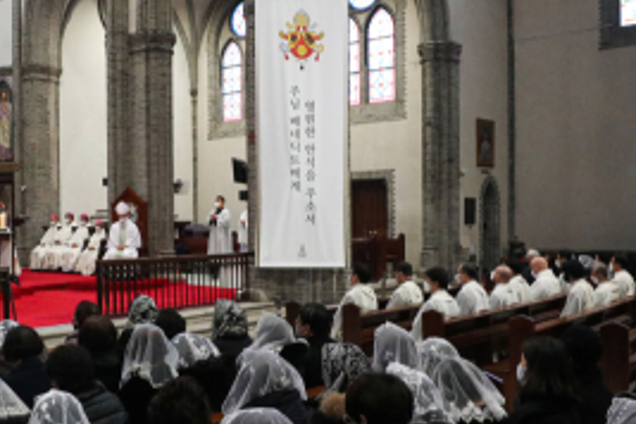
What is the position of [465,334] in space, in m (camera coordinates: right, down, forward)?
(1.15, 0.97, 6.92)

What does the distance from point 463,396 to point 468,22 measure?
15.7 meters

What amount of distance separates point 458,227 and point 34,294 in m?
8.69

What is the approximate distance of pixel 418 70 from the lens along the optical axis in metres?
18.6

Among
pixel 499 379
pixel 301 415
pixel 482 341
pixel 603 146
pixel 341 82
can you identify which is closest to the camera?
pixel 301 415

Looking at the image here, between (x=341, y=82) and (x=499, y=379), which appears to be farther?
(x=341, y=82)

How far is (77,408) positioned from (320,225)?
8.24 metres

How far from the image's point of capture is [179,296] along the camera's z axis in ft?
36.1

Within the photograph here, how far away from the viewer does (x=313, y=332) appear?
5809 millimetres

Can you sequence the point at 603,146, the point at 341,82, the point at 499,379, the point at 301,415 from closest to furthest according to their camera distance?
the point at 301,415
the point at 499,379
the point at 341,82
the point at 603,146

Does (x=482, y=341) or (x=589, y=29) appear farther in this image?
(x=589, y=29)

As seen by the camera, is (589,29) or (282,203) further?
(589,29)

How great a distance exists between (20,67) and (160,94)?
5105mm

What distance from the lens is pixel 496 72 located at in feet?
63.9

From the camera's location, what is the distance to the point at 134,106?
16208 mm

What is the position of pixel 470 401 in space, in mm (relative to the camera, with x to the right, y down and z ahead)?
(631, 794, 3685)

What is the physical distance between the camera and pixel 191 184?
22.6 metres

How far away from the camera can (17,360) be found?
14.6 feet

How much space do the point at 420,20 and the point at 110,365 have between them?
13953 millimetres

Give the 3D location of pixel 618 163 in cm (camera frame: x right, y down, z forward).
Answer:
(600, -97, 1815)

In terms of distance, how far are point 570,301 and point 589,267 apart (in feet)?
15.0

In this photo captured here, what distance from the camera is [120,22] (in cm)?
1641

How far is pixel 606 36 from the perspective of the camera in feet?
60.1
